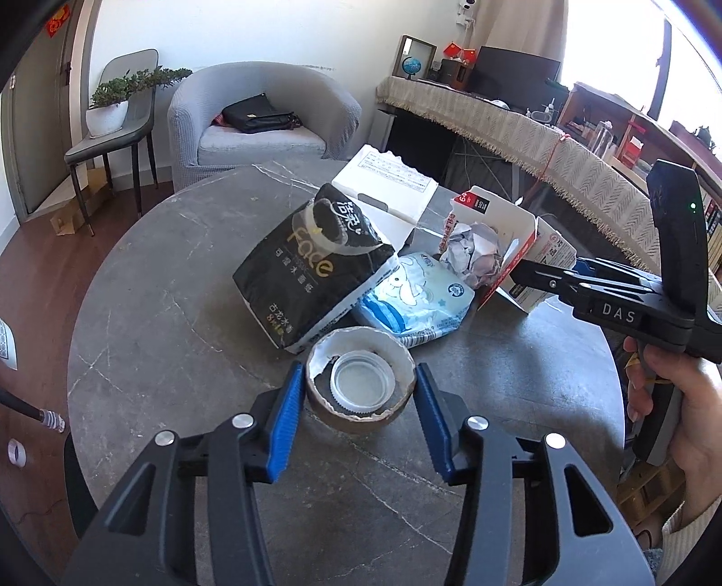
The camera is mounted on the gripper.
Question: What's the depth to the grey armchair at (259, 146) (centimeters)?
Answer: Maybe 82.4 centimeters.

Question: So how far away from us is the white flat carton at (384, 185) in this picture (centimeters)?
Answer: Depth: 20.5 centimeters.

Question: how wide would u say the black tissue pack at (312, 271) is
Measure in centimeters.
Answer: The black tissue pack at (312, 271): about 7.5 centimeters.

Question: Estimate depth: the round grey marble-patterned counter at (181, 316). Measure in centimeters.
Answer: It's 13.8 centimeters away.

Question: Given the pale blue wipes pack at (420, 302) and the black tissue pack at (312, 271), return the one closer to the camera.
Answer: The black tissue pack is in front.

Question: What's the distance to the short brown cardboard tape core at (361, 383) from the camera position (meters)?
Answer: Looks like 0.121 meters.

